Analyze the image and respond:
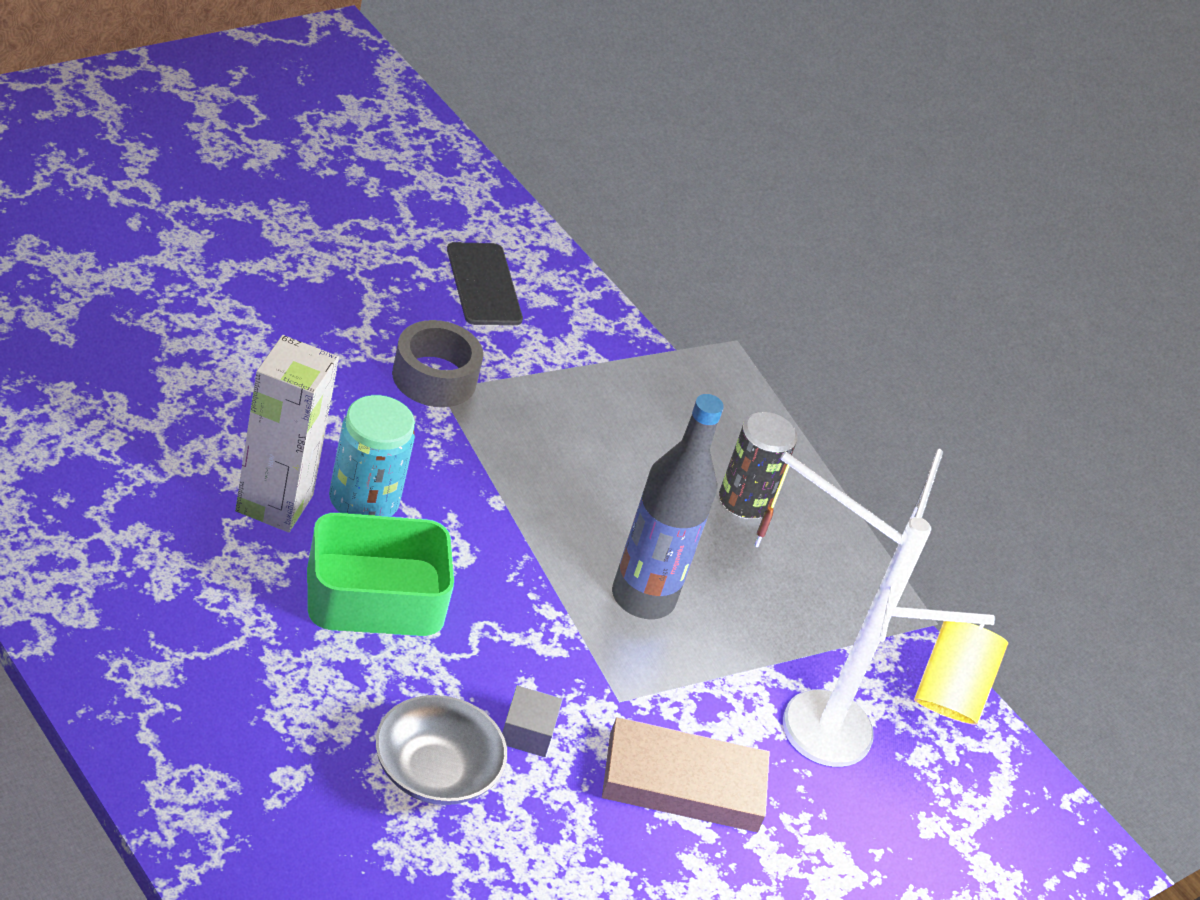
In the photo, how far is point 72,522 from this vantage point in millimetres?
2447

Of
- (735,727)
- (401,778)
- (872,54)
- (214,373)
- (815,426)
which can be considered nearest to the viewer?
(401,778)

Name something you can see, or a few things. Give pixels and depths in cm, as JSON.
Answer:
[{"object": "box", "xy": [285, 432], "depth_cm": 240.9}]

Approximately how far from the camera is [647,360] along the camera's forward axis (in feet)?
9.36

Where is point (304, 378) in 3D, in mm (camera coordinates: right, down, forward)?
(-313, -76, 2373)

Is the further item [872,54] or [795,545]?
[872,54]

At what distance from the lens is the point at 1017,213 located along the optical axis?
479.2 cm

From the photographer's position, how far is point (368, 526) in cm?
246.8

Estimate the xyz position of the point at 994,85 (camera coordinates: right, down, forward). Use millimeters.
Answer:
(906, -837, 5145)

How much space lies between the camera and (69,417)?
100.78 inches

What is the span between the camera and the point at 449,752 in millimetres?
2327

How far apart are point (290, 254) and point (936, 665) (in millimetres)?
1030

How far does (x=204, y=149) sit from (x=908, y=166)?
87.44 inches

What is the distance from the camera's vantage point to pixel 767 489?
2.65 m

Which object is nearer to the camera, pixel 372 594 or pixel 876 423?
pixel 372 594

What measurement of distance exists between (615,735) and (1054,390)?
2242mm

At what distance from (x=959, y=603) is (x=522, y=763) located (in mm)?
1704

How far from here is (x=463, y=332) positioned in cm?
274.0
